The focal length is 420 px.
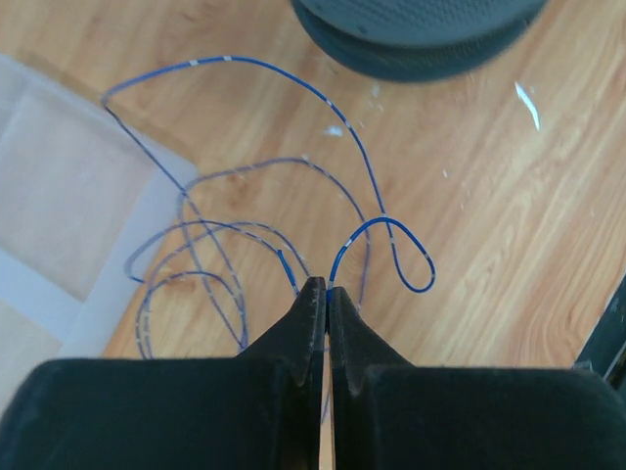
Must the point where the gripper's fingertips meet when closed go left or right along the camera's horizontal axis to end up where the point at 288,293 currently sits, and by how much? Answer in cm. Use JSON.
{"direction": "left", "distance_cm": 2.4}

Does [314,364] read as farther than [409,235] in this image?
No

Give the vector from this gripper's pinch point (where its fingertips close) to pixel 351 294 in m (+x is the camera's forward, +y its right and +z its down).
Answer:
(0.162, 0.023, 0.024)

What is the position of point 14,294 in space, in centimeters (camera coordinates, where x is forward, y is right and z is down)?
(31.3, -21.7, 4.3)

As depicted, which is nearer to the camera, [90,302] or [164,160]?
[90,302]

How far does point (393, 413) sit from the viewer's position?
0.03m

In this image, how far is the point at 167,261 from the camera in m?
0.34

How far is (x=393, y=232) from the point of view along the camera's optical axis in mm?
305

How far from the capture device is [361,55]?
295mm

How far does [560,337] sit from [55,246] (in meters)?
0.40

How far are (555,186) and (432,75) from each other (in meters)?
0.11

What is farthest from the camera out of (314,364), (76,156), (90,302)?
(76,156)

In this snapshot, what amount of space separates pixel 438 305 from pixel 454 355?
37 millimetres

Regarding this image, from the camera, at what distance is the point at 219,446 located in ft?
0.10

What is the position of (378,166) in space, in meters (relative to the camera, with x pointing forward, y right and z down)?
(0.307, 0.048, -0.049)

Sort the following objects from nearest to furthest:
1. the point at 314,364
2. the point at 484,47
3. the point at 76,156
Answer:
1. the point at 314,364
2. the point at 484,47
3. the point at 76,156

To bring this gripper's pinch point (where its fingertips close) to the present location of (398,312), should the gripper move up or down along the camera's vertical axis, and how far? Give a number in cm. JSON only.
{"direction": "down", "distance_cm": 3.7}

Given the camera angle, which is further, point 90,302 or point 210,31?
point 210,31

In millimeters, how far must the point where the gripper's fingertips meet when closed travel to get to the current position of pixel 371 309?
167

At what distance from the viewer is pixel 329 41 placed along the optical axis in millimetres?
307

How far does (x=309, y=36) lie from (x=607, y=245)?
10.20 inches

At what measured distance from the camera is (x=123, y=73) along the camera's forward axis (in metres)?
0.34

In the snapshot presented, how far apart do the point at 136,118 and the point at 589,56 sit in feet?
1.11

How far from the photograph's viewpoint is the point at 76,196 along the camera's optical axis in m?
0.35

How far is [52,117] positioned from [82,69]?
0.05 meters

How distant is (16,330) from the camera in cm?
36.0

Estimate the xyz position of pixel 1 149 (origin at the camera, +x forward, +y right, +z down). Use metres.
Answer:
(0.361, -0.260, -0.072)
